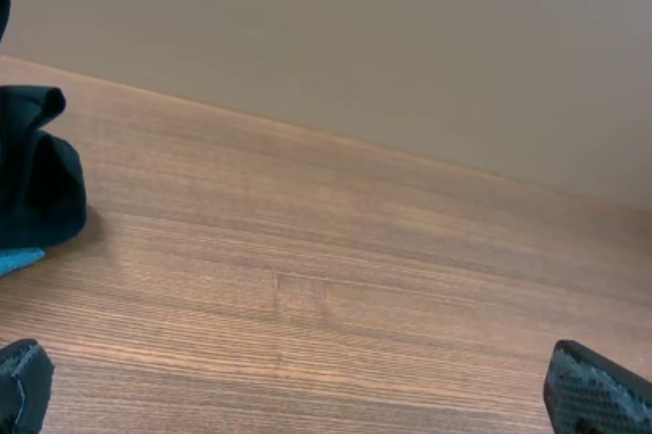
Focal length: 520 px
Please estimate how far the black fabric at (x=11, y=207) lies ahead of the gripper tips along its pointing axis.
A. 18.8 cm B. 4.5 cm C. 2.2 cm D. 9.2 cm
A.
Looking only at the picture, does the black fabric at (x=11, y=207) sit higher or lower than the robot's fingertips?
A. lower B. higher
B.
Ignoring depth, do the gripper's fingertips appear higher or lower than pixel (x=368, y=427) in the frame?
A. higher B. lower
A.
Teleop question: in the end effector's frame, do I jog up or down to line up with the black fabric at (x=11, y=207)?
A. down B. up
A.
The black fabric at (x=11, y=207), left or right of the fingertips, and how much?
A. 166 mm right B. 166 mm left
B.
